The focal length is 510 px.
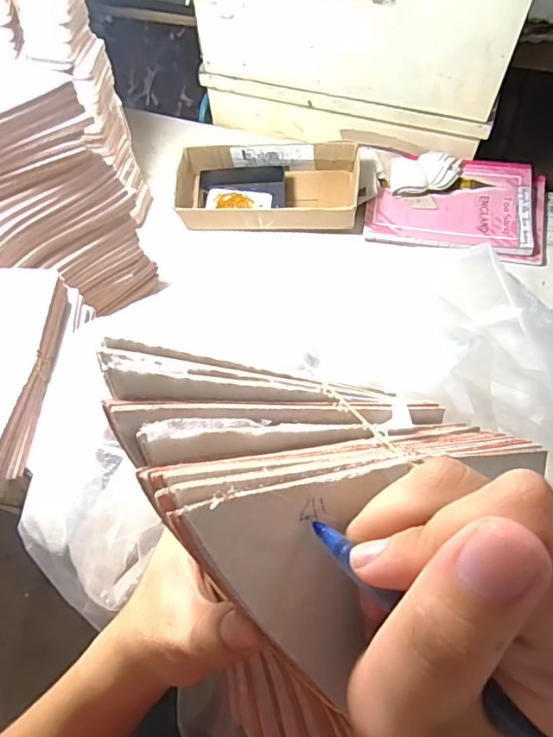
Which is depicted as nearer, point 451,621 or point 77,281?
point 451,621

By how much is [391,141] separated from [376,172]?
0.072 metres

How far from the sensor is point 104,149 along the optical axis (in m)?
0.697

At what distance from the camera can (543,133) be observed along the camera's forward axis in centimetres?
94.1

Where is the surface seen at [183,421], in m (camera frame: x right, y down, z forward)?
(-0.031, 0.018, 0.167)

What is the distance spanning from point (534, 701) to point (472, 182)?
835 millimetres

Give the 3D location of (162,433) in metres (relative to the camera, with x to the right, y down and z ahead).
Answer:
(-0.037, 0.021, 0.162)

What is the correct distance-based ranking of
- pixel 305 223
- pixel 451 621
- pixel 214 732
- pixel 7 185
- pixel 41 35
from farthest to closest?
pixel 305 223 > pixel 41 35 > pixel 7 185 > pixel 214 732 > pixel 451 621

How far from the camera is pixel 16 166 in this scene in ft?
1.570

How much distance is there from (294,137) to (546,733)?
36.03 inches

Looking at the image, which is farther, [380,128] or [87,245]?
[380,128]

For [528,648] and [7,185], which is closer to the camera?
[528,648]

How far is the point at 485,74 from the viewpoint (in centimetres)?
70.3

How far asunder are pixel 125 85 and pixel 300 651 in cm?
144.4

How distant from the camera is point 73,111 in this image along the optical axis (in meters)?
0.473

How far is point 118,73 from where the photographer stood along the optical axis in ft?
4.146

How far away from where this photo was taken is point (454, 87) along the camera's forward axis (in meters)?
0.731

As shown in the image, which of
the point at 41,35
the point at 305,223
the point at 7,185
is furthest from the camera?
the point at 305,223

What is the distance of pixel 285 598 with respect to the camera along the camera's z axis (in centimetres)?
15.1

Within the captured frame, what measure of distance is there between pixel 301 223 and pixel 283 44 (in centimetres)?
26.7

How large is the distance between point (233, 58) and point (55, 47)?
324 millimetres

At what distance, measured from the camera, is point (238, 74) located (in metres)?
0.824

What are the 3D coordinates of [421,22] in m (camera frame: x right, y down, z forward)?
(0.192, -0.460, 0.670)
